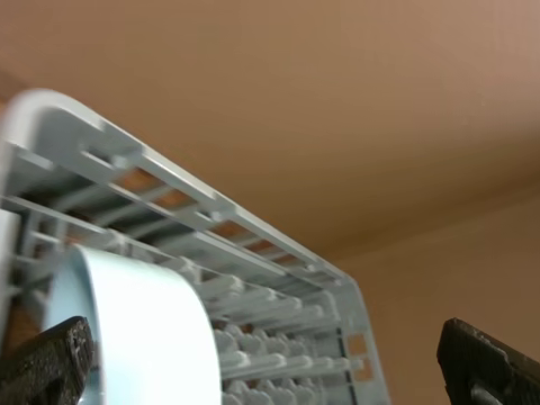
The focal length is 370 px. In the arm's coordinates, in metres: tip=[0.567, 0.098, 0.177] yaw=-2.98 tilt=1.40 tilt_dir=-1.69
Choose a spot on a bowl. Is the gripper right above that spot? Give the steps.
Bowl: at (138, 331)
Going straight down, the gripper lands at: (120, 375)
Offset right in the image ≈ 0.003 m
Offset up in the image ≈ 0.016 m
Image right, in the arm's axes = (cos(yaw), sin(yaw)) = (cos(-2.98), sin(-2.98)) = (-0.987, -0.161)
Image up, in the arm's axes = (-sin(yaw), cos(yaw)) = (0.161, -0.987)
Move = offset right · image right + offset up · image up = 0.003 · (-0.987, -0.161) + 0.016 · (0.161, -0.987) = (0.000, -0.016) m
Target = tip + move = (0.567, 0.098) + (0.000, -0.016) = (0.567, 0.082) m
Length of the move = √(0.000² + (-0.016)²) = 0.016 m
Lined up (within 0.02 m)? 0.016 < 0.02, so yes
